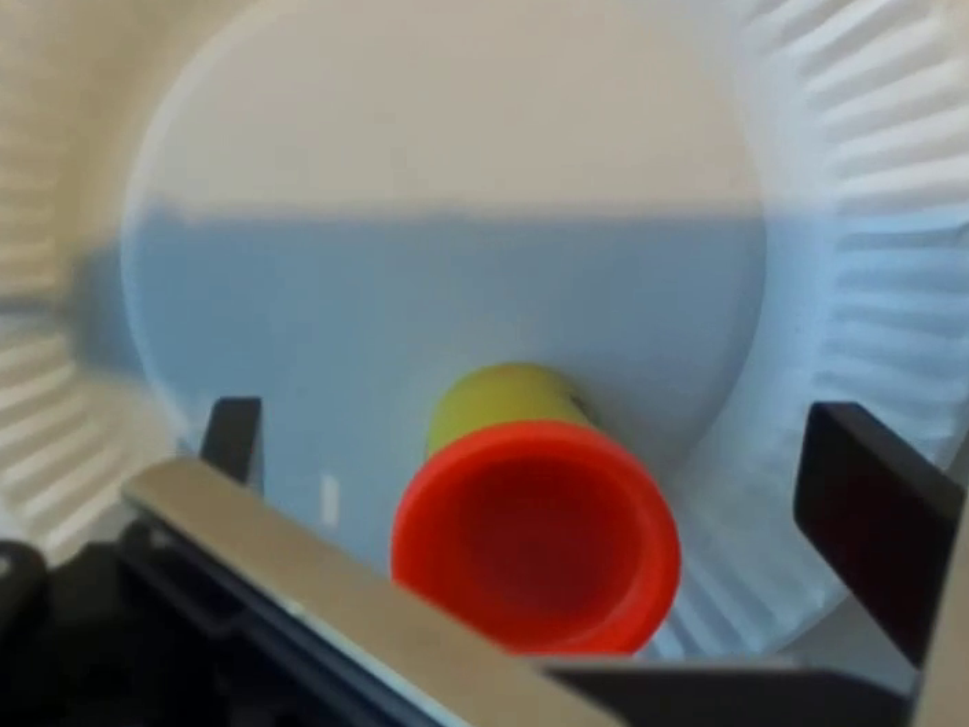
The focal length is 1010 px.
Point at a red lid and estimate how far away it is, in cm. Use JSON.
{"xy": [536, 550], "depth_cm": 18.2}
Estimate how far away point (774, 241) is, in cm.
21.0
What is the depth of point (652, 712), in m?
0.084
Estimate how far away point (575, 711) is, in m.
0.077
